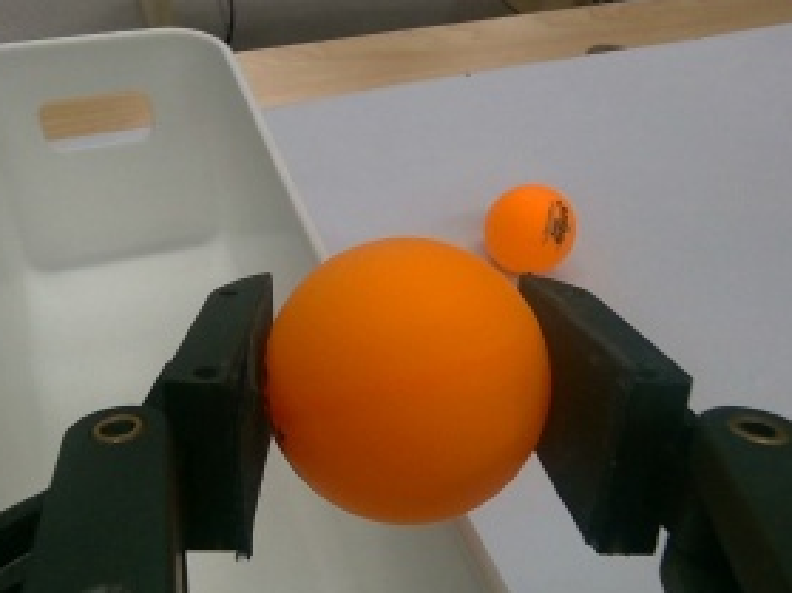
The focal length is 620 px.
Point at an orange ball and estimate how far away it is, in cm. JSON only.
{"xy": [529, 217], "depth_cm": 26.3}
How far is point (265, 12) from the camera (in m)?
1.854
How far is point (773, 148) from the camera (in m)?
0.370
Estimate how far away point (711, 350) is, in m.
0.268
